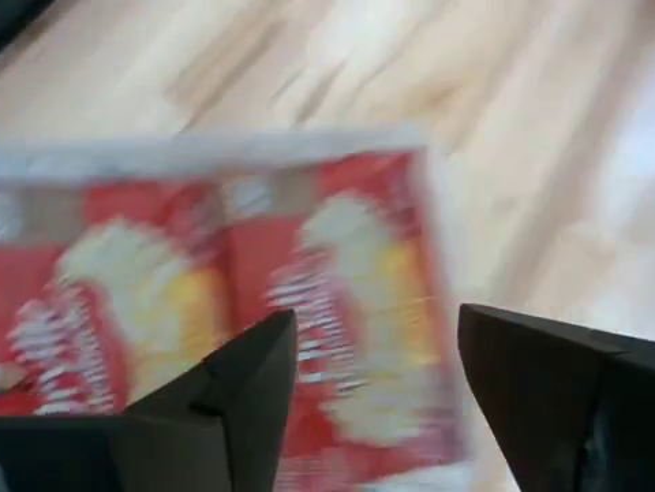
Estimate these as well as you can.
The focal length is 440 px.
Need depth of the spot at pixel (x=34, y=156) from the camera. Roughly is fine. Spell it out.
Two hundred thirty millimetres
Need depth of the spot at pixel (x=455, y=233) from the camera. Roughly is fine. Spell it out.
Two hundred ninety-seven millimetres
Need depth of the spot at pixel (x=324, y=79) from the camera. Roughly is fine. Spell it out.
Two hundred eighty-eight millimetres
